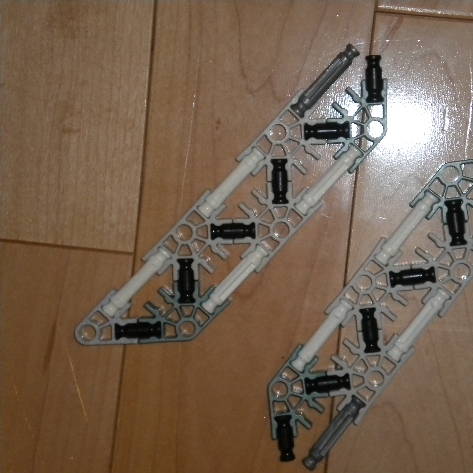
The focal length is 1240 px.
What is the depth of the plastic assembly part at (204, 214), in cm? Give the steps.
Edge pixels: (379, 55), (106, 344)
Actual size ≈ 15.2 cm
Size in pixels = √((379 - 106)² + (344 - 55)²) = 398 px
Distance = focal length × actual size / size in pixels = 1240 × 15.2 / 398 = 47.4 cm
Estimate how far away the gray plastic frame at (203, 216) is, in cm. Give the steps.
Edge pixels: (377, 56), (104, 345)
Actual size ≈ 15.2 cm
Size in pixels = √((377 - 104)² + (345 - 56)²) = 398 px
Distance = focal length × actual size / size in pixels = 1240 × 15.2 / 398 = 47.4 cm
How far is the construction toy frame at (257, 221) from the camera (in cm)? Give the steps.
Edge pixels: (379, 56), (105, 343)
Actual size ≈ 15.2 cm
Size in pixels = √((379 - 105)² + (343 - 56)²) = 397 px
Distance = focal length × actual size / size in pixels = 1240 × 15.2 / 397 = 47.5 cm
